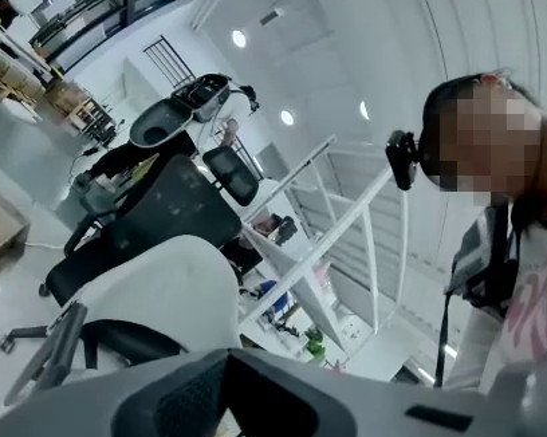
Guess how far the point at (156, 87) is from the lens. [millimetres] 4610
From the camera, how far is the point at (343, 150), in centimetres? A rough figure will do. 135
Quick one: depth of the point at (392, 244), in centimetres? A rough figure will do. 160
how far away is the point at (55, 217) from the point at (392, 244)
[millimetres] 2235
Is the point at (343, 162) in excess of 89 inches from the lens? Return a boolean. false
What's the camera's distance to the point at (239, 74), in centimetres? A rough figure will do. 578
